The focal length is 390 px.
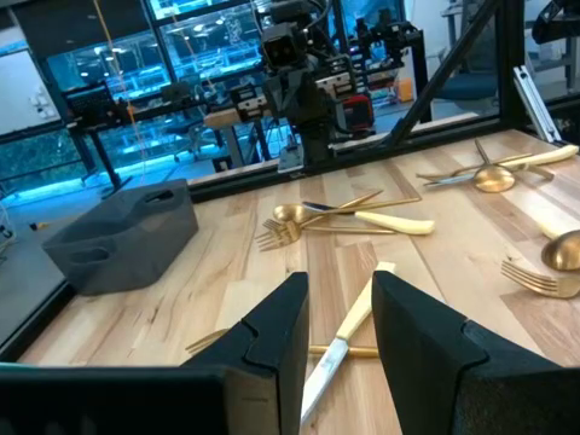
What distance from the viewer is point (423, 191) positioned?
55.6 centimetres

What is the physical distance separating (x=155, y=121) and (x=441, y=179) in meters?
3.738

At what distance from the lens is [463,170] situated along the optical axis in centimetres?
57.7

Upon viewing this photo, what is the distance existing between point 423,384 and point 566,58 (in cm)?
420.3

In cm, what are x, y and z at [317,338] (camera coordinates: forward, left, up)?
(33.9, -2.4, -10.6)

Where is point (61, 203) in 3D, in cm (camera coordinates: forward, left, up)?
(415.8, 239.5, 14.5)

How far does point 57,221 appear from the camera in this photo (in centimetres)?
375.0

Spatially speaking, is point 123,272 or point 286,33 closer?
point 123,272

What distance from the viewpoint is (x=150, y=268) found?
0.499 metres

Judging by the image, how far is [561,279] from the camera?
0.321m

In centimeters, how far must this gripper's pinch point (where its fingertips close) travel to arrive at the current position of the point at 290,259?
37.1

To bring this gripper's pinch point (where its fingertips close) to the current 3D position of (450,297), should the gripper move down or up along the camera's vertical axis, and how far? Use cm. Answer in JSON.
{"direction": "down", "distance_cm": 5.1}

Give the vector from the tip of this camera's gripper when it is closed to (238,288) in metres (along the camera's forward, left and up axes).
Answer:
(0.338, 0.072, -0.060)

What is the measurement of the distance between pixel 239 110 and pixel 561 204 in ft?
1.459

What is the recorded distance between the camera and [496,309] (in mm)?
313

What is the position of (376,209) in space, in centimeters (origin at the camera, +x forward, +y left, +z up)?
(54.2, -12.1, 1.1)

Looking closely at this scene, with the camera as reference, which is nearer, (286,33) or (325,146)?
(286,33)

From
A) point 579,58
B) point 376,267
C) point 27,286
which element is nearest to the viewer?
point 376,267

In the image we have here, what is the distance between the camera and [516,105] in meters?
0.681

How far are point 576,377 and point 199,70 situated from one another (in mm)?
4143

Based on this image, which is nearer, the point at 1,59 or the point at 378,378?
the point at 378,378

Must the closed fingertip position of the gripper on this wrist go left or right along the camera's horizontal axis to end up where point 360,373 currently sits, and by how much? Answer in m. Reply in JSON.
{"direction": "right", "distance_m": 0.039}

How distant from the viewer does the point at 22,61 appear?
12.267 feet

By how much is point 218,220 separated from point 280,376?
1.989 ft

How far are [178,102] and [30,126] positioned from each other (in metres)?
1.553

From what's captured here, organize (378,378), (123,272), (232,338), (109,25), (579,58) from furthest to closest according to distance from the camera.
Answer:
(109,25), (579,58), (123,272), (378,378), (232,338)

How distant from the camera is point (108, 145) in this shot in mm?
3938
